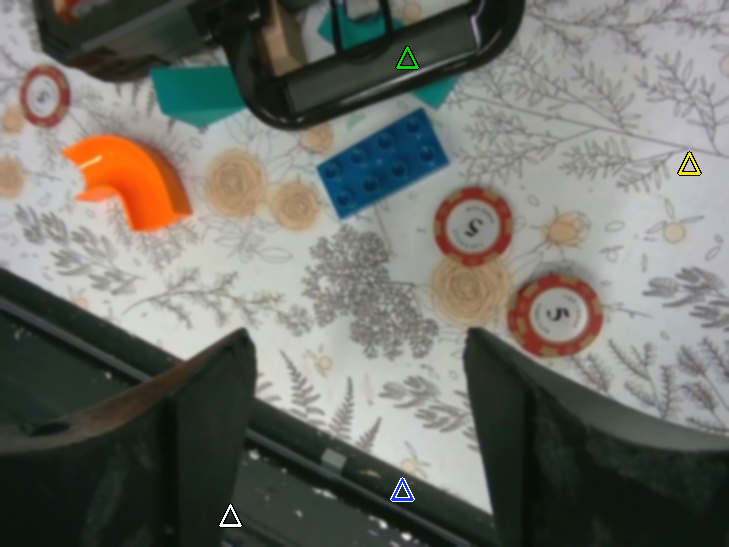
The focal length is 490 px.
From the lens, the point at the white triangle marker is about 301 millimeters away.
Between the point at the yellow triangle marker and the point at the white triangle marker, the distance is 316 millimeters.
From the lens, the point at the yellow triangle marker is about 226 millimeters away.
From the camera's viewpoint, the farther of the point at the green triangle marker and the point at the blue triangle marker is the point at the blue triangle marker.
